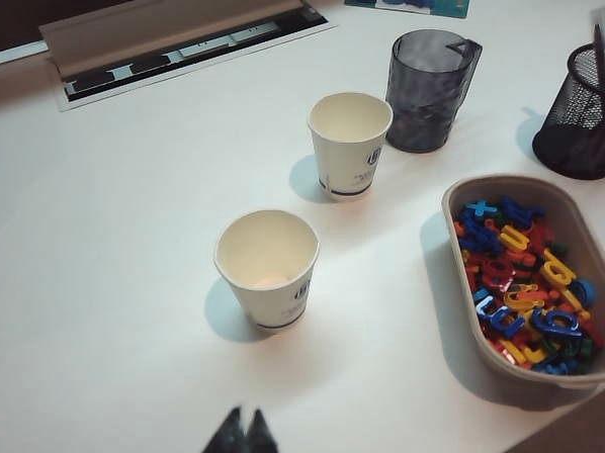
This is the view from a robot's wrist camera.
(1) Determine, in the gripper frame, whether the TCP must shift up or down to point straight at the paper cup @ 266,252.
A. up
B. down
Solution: B
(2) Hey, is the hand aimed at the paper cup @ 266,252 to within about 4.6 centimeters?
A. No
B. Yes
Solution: A
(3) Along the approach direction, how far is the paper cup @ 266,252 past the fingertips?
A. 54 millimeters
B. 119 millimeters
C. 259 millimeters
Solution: C
